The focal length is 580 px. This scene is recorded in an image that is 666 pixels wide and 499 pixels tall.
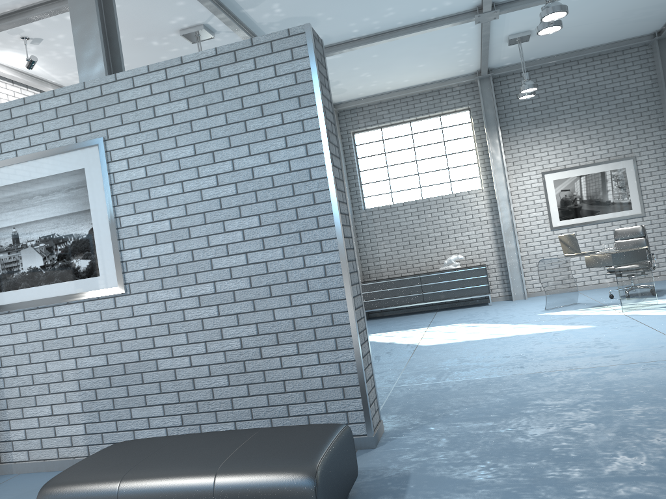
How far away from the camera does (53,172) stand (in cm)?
380

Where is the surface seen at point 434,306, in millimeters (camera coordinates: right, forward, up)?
(1829, 10432, -1029)

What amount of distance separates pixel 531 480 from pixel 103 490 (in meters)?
1.84

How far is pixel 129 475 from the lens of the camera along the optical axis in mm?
2413

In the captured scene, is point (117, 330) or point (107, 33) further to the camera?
point (107, 33)

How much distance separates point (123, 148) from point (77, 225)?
0.59m

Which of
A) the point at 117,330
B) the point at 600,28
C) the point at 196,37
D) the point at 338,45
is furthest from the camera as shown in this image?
the point at 600,28

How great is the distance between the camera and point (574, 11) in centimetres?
786

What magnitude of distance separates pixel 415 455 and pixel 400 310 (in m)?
7.53

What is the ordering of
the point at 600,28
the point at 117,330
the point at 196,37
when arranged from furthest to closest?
the point at 600,28 → the point at 196,37 → the point at 117,330

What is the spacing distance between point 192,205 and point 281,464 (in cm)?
185

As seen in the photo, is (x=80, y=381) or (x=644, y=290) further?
(x=644, y=290)

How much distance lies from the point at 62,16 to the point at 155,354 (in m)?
4.12

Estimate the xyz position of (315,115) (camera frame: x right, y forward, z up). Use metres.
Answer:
(-0.10, 3.38, 0.78)

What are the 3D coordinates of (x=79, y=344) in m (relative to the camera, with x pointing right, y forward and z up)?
(-1.67, 3.78, -0.62)

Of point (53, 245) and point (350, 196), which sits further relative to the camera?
point (350, 196)

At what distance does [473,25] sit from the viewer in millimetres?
7803

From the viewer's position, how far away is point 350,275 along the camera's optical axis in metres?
3.42

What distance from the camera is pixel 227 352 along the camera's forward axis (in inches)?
139

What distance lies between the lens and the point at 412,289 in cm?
1001

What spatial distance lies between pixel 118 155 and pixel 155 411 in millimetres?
1650

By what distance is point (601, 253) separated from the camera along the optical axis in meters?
7.04

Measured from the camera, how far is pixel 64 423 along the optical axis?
3.82 m
